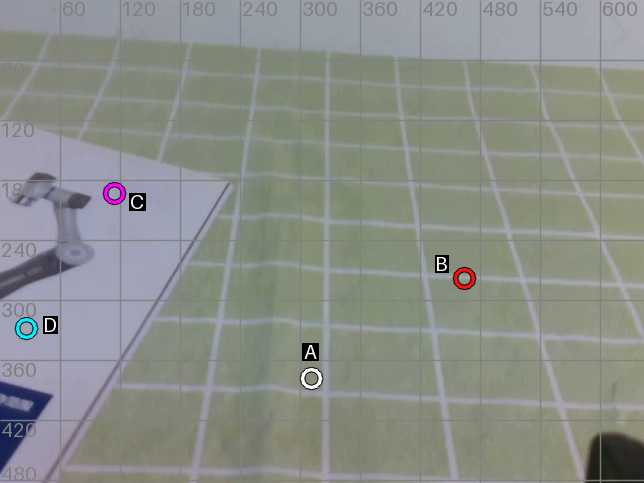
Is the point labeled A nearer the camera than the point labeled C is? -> Yep
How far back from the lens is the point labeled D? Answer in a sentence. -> In camera coordinates, the point labeled D has a depth of 13.0 inches.
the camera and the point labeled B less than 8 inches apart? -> Nope
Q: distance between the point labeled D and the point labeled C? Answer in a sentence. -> From the point labeled D to the point labeled C it is 4.1 inches.
